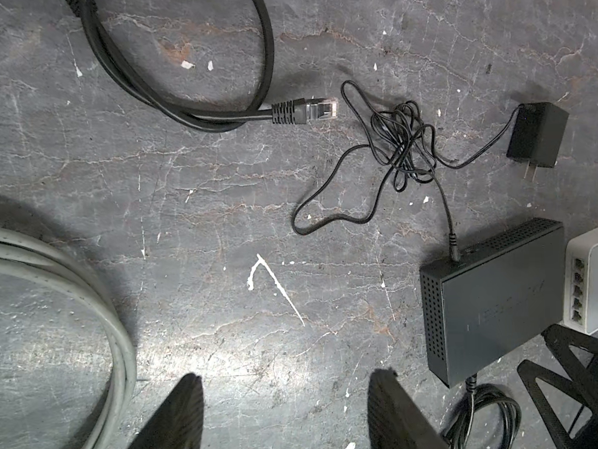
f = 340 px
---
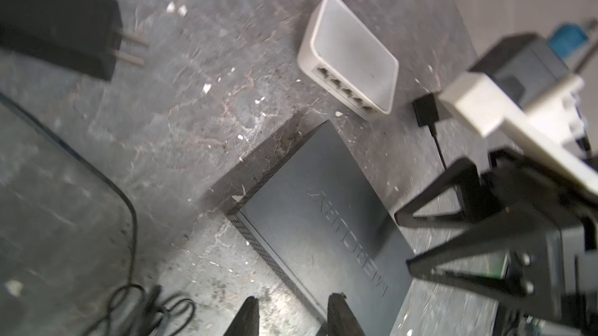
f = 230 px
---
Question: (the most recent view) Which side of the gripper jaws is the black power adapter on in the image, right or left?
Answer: left

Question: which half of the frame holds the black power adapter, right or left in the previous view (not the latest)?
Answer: right

